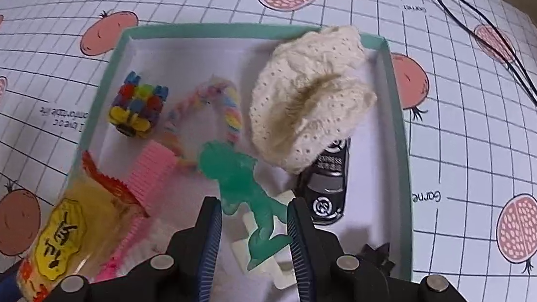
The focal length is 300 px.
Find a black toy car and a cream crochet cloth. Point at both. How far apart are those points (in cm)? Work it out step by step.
Black toy car: at (322, 182), depth ≈ 17.7 cm
Cream crochet cloth: at (290, 85), depth ≈ 19.9 cm
Offset across the image ≈ 6.4 cm
Depth offset = 19.9 - 17.7 = 2.2 cm
Distance = √(offset across the image² + depth offset²) = √(6.4² + 2.2²) = 6.8 cm
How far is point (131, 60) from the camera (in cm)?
25.2
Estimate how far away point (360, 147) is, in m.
0.21
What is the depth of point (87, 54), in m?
0.28
